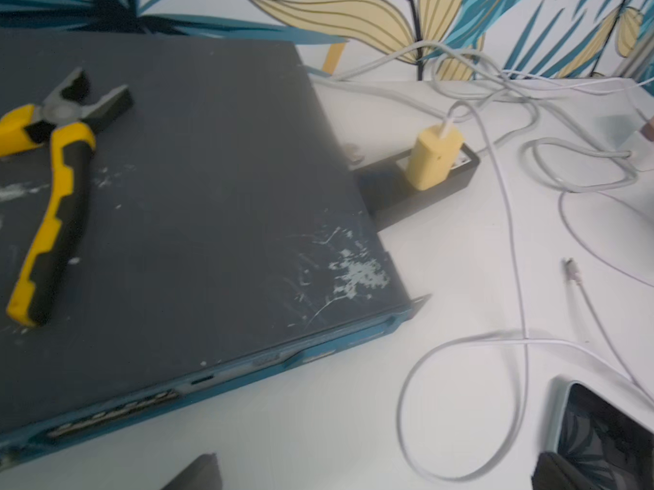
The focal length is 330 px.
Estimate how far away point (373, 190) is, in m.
0.295
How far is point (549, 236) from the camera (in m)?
0.367
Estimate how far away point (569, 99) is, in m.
0.559
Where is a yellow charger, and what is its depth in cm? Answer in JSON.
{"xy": [434, 157], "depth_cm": 28.0}
